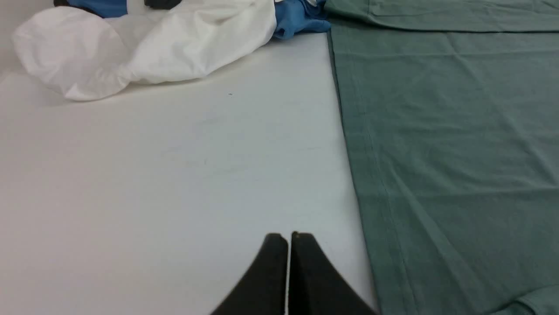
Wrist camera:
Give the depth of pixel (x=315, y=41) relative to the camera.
Roughly 19.0 in.

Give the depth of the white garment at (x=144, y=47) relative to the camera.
Roughly 15.7 in.

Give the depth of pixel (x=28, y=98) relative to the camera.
Roughly 16.1 in.

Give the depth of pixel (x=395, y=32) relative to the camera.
Roughly 19.1 in.

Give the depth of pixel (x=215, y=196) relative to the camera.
Roughly 11.7 in.

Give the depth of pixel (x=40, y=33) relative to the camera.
Roughly 16.7 in.

